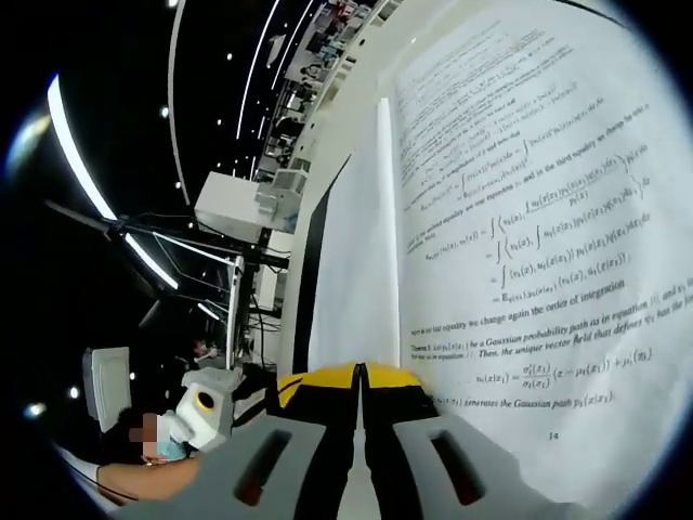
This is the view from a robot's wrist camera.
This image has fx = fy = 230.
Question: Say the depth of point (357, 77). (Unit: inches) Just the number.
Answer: 18.5

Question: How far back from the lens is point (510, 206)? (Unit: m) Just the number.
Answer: 0.065

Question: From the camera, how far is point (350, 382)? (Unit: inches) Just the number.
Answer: 3.5

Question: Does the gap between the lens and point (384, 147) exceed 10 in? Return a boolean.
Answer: False

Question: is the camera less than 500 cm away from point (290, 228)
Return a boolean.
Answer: True

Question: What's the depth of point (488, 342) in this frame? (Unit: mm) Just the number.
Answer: 62

